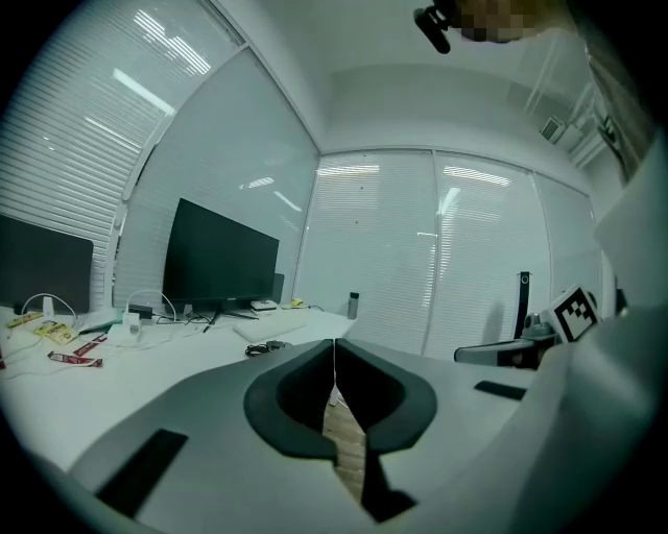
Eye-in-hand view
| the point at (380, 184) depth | 134.5 cm |
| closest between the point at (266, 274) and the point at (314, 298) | the point at (266, 274) |
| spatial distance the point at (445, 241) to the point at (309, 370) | 141.8 cm |
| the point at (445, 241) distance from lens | 112.2 cm |
